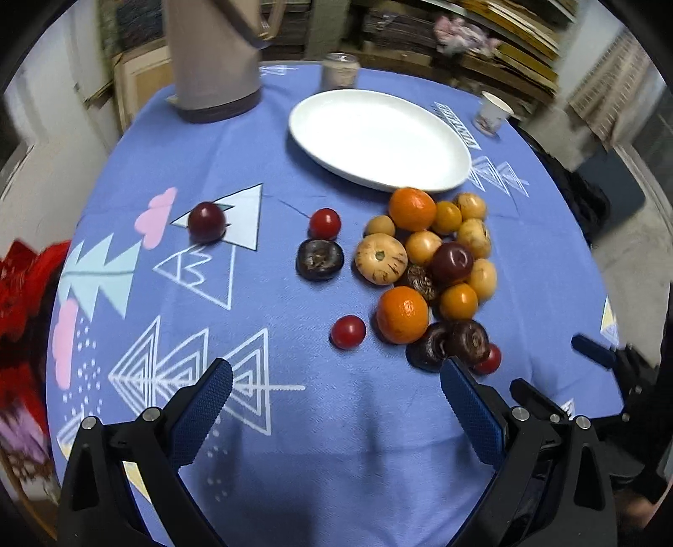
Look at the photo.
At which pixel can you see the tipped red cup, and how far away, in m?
Not found
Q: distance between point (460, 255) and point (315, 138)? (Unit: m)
0.245 metres
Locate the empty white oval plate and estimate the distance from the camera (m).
(378, 140), 0.333 metres
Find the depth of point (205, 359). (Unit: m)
0.193 metres
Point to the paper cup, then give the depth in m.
(491, 113), 0.376 metres
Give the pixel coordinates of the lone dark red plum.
(206, 221)
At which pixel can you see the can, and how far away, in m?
(340, 75), 0.326 metres
